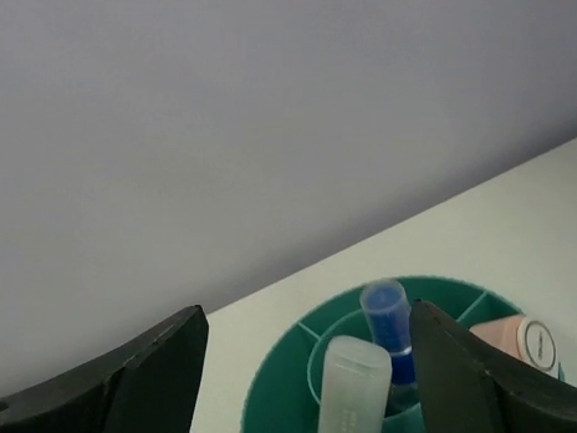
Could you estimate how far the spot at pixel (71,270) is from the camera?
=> Approximately 17.0 in
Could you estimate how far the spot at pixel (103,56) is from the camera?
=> Approximately 14.3 in
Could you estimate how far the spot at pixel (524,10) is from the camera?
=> Approximately 16.3 in
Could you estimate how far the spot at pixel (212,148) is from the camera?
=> Approximately 16.1 in
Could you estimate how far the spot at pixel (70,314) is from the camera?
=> Approximately 17.7 in
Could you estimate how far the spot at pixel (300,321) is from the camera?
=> Approximately 10.5 in
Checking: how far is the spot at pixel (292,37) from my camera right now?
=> Approximately 15.1 in
